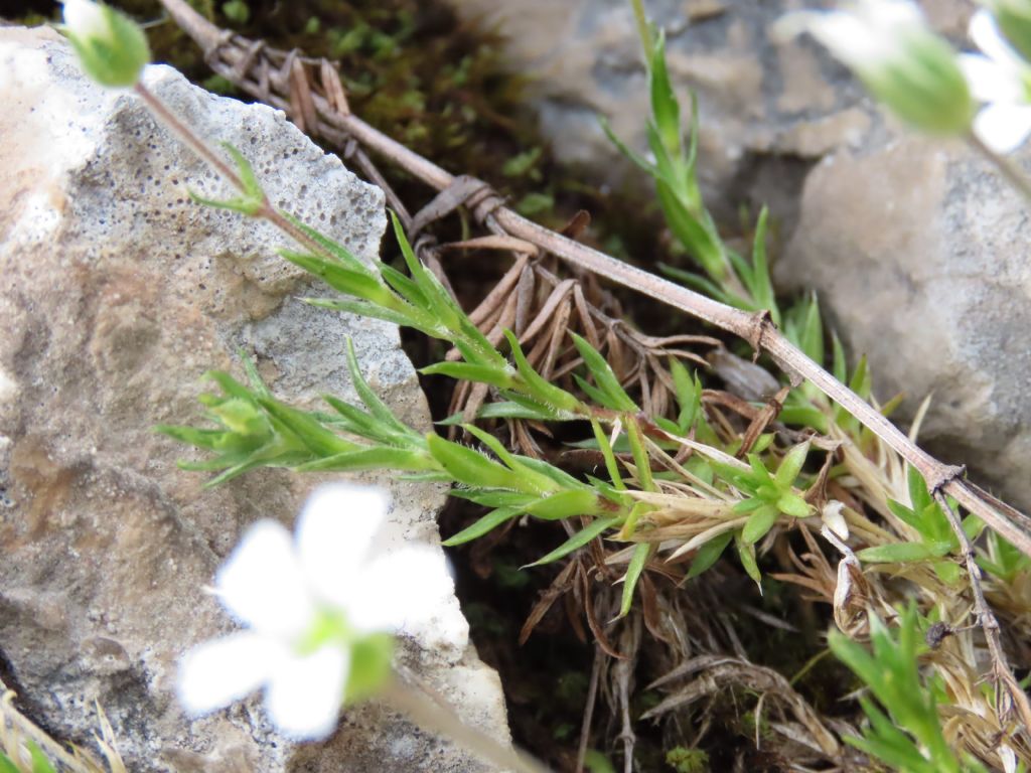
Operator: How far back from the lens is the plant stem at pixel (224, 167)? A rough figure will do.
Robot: approx. 4in
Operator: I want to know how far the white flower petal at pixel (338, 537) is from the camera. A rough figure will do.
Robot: approx. 3in
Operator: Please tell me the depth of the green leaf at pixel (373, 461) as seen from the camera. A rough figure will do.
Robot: approx. 4in
